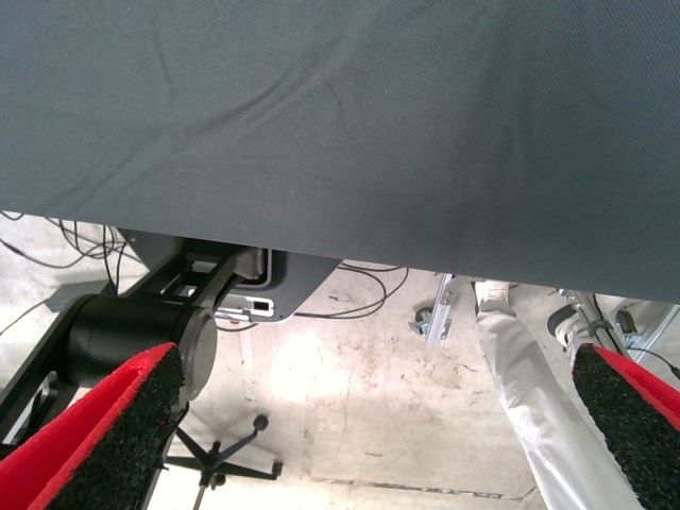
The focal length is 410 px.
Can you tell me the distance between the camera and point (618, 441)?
0.266 feet

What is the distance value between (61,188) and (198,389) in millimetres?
383

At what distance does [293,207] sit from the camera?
0.220 metres

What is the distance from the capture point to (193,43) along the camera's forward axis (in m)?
0.175

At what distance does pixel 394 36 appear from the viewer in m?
0.169

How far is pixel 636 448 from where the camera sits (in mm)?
75

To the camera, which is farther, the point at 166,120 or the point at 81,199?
the point at 81,199

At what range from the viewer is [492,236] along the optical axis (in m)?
0.222

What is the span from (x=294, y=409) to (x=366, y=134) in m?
1.765

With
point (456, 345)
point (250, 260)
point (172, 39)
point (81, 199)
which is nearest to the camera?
point (172, 39)

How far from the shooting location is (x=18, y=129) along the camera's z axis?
0.664 feet

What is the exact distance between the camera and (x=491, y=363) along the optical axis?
1240 millimetres

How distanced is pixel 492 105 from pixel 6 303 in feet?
6.308

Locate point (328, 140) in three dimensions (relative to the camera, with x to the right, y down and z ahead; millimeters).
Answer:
(-7, -59, 197)

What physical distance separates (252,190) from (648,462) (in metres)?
0.190

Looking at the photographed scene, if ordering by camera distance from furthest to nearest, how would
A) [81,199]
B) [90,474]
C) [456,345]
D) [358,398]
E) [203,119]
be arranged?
[358,398] → [456,345] → [81,199] → [203,119] → [90,474]

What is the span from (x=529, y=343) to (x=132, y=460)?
132.2 cm

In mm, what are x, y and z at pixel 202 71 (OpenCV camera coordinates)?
(-63, -85, 182)

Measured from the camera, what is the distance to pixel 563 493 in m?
0.866

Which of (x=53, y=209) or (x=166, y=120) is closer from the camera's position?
(x=166, y=120)

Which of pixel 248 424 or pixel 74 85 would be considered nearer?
pixel 74 85

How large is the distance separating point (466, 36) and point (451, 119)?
34 millimetres

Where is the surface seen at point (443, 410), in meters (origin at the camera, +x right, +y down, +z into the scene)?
(0.427, 0.627, 1.731)
